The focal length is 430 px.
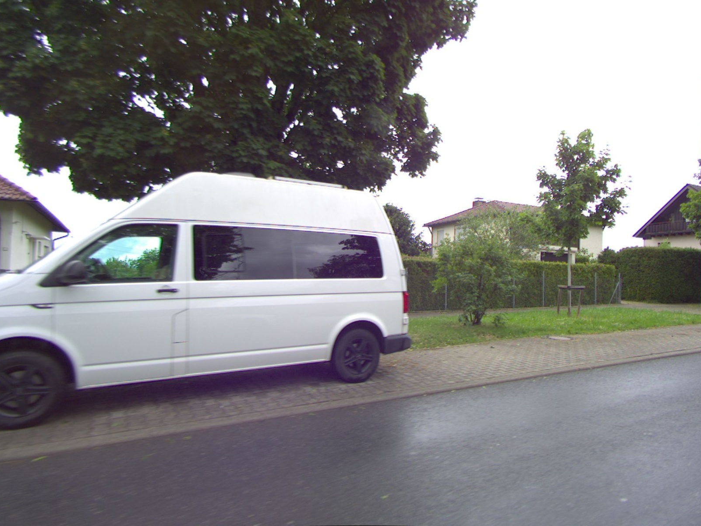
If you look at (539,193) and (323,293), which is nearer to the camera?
(323,293)

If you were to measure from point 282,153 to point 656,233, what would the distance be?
1947 inches

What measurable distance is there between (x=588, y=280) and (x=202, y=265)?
21.1 meters

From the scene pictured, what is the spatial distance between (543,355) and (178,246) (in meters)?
5.95

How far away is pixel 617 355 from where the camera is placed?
7406 mm

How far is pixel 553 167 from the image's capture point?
48.1ft

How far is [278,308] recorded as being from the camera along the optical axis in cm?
492

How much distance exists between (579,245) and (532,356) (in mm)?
27379

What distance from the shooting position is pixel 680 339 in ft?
30.7

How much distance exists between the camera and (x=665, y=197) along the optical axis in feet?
141

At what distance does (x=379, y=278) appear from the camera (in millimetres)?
5687

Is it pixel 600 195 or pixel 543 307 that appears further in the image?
pixel 543 307

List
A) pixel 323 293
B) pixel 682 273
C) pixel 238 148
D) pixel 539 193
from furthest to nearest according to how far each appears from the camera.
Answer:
pixel 682 273
pixel 539 193
pixel 238 148
pixel 323 293

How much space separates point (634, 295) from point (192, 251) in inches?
1015

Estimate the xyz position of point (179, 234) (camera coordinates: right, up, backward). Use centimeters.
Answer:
(-178, 29, -458)

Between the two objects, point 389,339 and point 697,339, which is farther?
point 697,339

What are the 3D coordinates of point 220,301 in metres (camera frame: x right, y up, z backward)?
(-1.38, -0.39, -4.60)

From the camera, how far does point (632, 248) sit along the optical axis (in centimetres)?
2375

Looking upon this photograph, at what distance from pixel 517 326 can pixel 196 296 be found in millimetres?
8219

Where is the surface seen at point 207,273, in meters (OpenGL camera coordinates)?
(-1.50, -0.11, -4.60)

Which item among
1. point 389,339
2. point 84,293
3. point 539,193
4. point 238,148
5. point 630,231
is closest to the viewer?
point 84,293

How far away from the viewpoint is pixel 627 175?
545 inches

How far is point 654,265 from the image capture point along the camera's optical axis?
2276 centimetres
